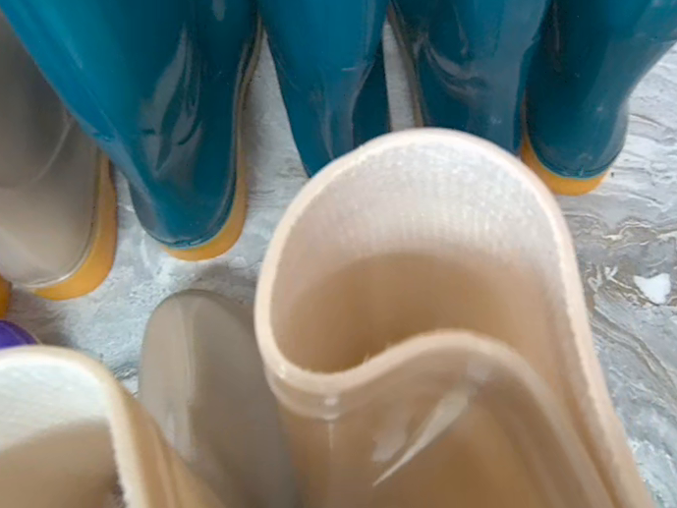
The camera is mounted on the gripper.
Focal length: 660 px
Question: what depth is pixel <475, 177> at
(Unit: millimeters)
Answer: I'd say 128 millimeters.

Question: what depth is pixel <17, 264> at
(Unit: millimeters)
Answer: I'd say 370 millimeters.

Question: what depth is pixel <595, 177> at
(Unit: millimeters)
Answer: I'd say 390 millimeters.

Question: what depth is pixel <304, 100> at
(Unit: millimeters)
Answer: I'd say 336 millimeters.

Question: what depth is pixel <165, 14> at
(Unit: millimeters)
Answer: I'd say 277 millimeters.

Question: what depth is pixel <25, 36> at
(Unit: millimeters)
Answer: I'd say 225 millimeters.

